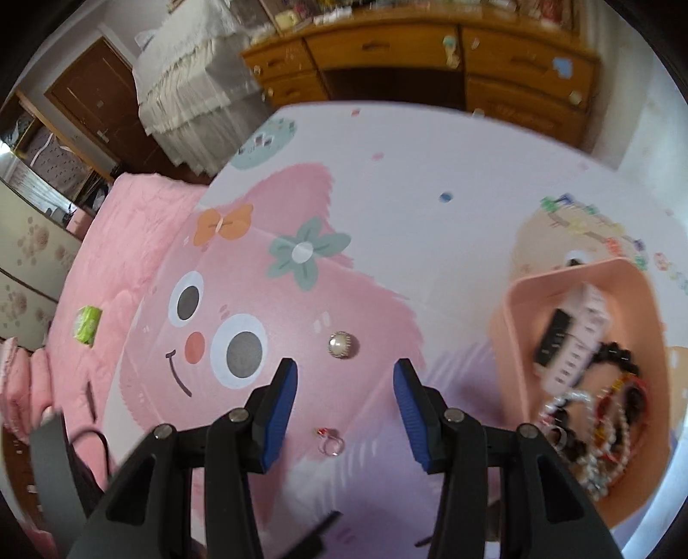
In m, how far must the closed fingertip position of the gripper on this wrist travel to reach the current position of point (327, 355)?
0.06

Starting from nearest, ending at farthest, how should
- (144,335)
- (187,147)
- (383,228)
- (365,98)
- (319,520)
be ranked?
(319,520) < (383,228) < (144,335) < (365,98) < (187,147)

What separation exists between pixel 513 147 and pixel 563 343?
0.671 feet

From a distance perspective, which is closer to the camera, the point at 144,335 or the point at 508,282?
the point at 508,282

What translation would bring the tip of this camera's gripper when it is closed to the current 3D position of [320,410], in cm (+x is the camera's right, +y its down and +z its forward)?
(-1.9, 4.5, 4.7)

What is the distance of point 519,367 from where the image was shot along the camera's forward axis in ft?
0.35

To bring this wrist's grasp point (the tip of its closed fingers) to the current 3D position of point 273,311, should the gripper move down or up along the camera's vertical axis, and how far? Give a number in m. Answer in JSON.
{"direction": "up", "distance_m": 0.024}

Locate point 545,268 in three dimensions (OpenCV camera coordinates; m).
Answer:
(0.152, -0.022, 0.158)

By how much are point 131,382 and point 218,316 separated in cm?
19.8

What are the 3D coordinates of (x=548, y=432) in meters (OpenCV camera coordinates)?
(0.126, 0.084, 0.109)

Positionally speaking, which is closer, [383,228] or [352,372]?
[352,372]

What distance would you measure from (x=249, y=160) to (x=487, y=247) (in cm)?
32.9

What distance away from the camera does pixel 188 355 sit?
0.773 ft

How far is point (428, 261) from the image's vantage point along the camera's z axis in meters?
0.19

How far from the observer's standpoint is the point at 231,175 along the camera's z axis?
32.6cm

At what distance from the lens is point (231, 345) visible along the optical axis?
0.22 m

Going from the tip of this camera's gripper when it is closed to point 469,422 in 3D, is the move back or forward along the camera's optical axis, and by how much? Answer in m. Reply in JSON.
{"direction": "back", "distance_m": 0.057}

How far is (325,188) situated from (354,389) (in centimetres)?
19.3

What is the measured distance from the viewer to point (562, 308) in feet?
0.45

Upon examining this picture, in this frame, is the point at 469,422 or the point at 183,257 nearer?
the point at 469,422

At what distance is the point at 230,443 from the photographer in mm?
61

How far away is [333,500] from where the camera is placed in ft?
0.48

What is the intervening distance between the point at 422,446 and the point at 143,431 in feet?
1.12

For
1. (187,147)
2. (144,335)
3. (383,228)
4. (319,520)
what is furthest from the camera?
(187,147)

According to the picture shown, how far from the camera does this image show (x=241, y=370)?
209 millimetres

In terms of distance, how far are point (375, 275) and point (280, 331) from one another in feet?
0.29

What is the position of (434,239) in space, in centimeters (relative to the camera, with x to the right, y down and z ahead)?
(7.0, -4.5, 19.5)
